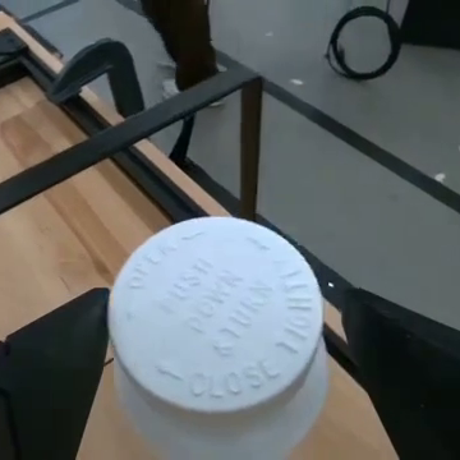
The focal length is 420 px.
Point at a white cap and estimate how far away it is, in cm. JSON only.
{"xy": [216, 318], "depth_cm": 9.6}
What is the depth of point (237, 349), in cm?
9.2
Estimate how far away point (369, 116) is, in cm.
161.0
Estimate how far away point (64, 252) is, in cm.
32.8
